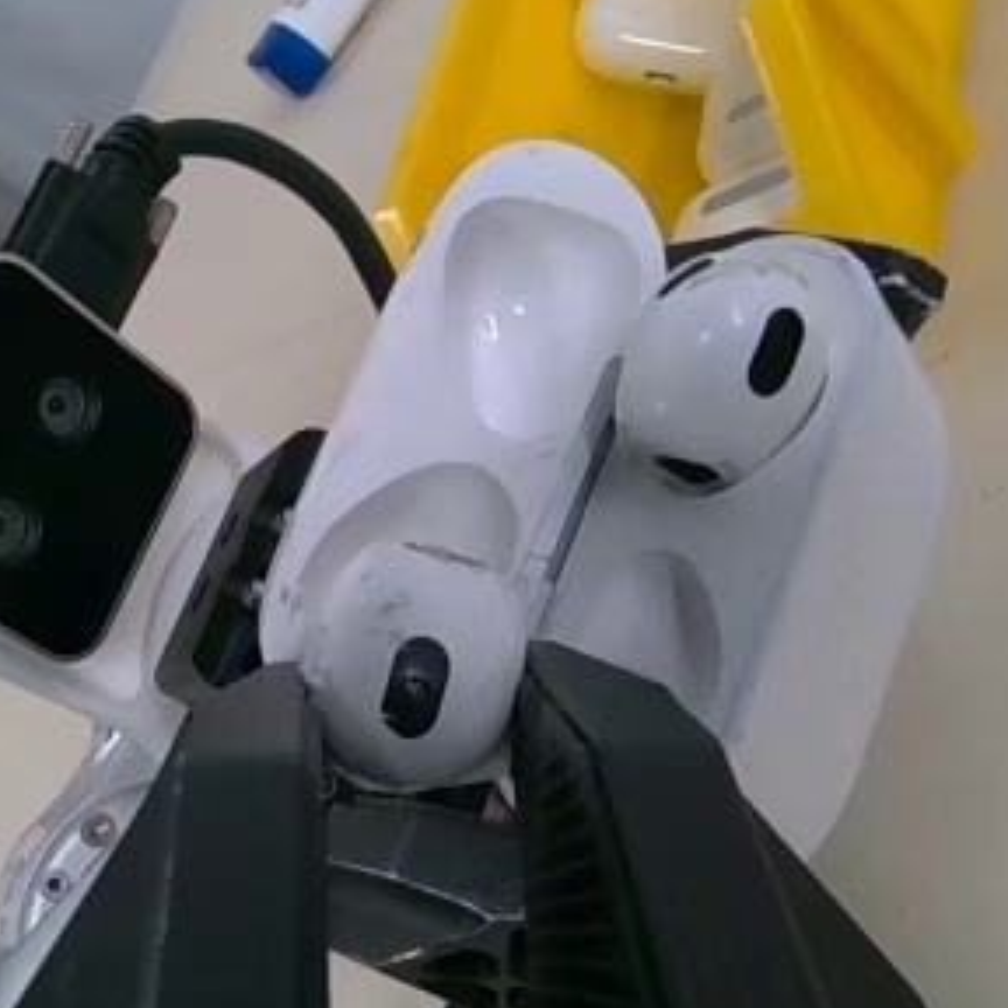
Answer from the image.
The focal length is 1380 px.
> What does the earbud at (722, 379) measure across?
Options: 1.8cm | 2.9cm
1.8cm
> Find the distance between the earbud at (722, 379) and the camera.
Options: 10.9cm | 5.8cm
10.9cm
